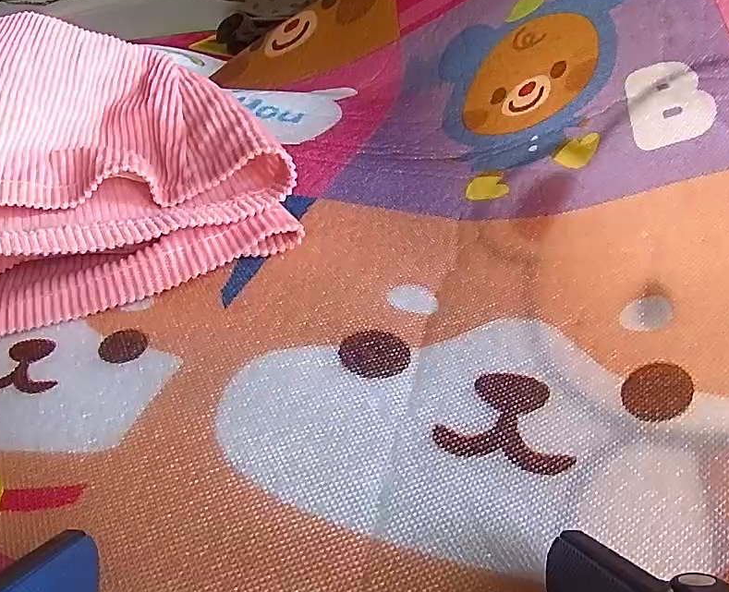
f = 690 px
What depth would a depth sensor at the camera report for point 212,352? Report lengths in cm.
~21.2 cm
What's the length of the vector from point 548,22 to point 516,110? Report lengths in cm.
~6.2 cm
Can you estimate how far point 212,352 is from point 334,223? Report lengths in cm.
~9.3 cm
